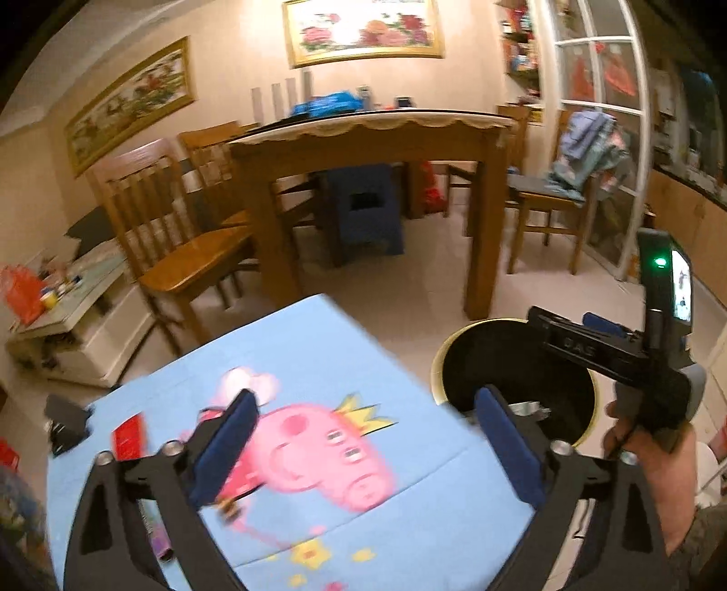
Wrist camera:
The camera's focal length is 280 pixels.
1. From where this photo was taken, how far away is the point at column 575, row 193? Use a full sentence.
The point at column 575, row 193 lies at roughly 1.00 meters from the camera.
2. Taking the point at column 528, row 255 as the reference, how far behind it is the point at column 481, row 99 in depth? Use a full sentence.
The camera's distance to the point at column 481, row 99 is greater than its distance to the point at column 528, row 255 by 0.25 meters.
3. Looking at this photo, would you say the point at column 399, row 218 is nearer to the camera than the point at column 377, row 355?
No
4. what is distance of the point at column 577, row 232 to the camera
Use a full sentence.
In this image, the depth of the point at column 577, row 232 is roughly 1.13 meters.
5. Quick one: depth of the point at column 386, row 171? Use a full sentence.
Relative to the camera, the point at column 386, row 171 sits at a depth of 1.32 meters.
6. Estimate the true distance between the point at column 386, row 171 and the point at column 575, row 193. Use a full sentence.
The point at column 386, row 171 and the point at column 575, row 193 are 1.00 meters apart.
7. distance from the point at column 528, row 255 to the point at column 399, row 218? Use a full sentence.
The point at column 528, row 255 and the point at column 399, row 218 are 0.81 meters apart.
